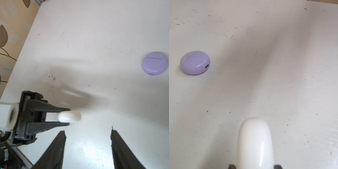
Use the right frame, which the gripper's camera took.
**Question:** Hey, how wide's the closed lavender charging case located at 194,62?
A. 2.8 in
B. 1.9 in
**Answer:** B.

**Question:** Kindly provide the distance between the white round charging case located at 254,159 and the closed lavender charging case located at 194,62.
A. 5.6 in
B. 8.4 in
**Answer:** B.

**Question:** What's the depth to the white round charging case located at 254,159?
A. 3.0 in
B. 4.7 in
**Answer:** A.

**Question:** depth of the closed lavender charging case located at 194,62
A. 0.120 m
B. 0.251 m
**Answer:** B.

